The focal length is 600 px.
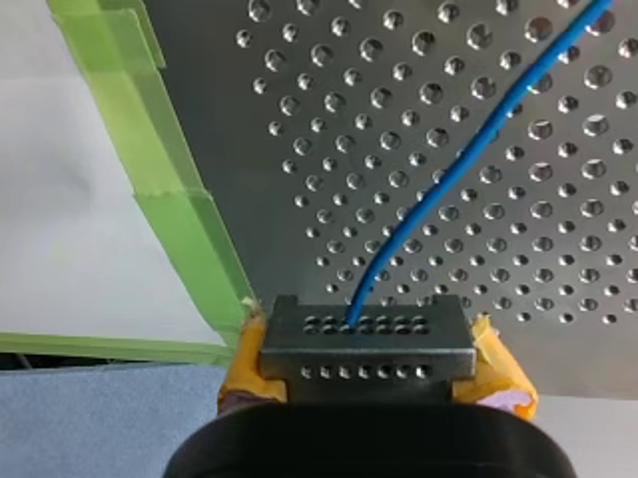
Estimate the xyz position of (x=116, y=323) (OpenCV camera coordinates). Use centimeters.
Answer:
(-14.0, 5.9, 42.5)

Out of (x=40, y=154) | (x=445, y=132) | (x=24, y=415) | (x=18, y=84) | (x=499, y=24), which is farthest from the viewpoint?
(x=24, y=415)

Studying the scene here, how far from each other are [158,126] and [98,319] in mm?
193

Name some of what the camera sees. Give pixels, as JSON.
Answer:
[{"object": "blue cable", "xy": [455, 174]}]

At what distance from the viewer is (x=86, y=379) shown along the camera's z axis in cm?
46.3

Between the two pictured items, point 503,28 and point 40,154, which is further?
point 40,154

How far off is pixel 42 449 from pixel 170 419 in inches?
4.79

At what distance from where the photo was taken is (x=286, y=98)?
26.0cm

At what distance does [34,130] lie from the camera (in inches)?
12.46

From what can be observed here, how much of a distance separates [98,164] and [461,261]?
19.3 centimetres

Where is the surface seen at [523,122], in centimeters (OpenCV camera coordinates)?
(8.2, -4.7, 23.9)

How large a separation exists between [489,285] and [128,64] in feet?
0.656

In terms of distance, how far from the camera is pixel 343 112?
257mm

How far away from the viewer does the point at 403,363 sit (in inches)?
4.27

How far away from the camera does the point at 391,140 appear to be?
0.263m

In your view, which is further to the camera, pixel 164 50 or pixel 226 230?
pixel 226 230

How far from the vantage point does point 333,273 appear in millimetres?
326

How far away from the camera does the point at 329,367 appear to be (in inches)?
4.37
